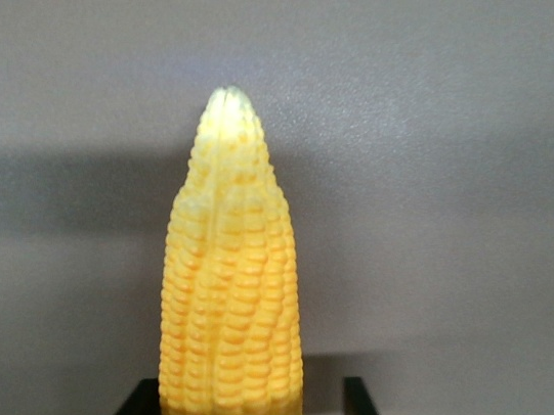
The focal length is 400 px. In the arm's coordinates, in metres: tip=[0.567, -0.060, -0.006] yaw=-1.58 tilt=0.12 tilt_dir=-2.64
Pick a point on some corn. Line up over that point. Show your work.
Corn: at (230, 307)
Where the gripper would land: (252, 390)
Offset right in the picture: about -0.005 m
Offset up in the picture: about 0.050 m
Picture right, in the arm's axes = (cos(yaw), sin(yaw)) = (cos(-1.58), sin(-1.58)) = (-0.009, -1.000)
Picture up, in the arm's axes = (-sin(yaw), cos(yaw)) = (1.000, -0.009)
Move = offset right * picture right + offset up * picture up = -0.005 * (-0.009, -1.000) + 0.050 * (1.000, -0.009) = (0.050, 0.005) m
Target = tip + move = (0.567, -0.060) + (0.050, 0.005) = (0.617, -0.055) m
Length of the move = sqrt(0.050^2 + 0.005^2) = 0.050 m
Lined up already (within 0.02 m)? 0.050 >= 0.02, so no
